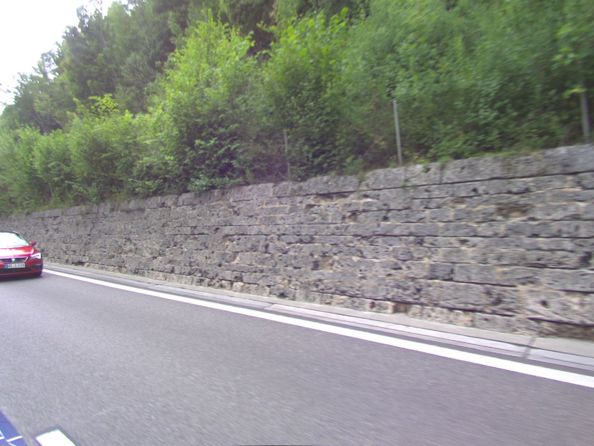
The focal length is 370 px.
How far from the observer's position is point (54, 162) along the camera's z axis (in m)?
15.9

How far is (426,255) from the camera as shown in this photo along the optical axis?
573 cm

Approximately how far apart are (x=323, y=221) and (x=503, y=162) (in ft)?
10.00

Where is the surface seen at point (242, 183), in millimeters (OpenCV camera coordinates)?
(-1307, -911, 8819)

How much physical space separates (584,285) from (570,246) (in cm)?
46

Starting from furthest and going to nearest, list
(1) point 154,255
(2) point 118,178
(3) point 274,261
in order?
(2) point 118,178 → (1) point 154,255 → (3) point 274,261

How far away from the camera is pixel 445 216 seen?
573cm

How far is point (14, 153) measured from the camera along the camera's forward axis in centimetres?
1973

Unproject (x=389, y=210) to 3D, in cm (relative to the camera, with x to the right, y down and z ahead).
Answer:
(153, -20, 625)

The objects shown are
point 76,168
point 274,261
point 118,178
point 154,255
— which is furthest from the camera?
point 76,168

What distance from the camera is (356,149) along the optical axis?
25.8ft

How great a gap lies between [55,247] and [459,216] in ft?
53.0

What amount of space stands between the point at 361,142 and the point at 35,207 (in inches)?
761

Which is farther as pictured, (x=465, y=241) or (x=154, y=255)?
(x=154, y=255)

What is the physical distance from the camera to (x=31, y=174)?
18410 mm

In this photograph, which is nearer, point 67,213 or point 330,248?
point 330,248

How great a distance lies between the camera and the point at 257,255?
25.6 ft

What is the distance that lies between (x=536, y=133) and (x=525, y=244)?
1.73 meters

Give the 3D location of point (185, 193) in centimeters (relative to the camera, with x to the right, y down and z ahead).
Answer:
(-324, -82, 1053)

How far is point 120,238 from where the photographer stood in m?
11.9

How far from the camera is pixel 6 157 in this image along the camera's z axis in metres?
19.2

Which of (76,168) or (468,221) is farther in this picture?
(76,168)

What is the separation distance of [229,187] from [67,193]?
1116cm
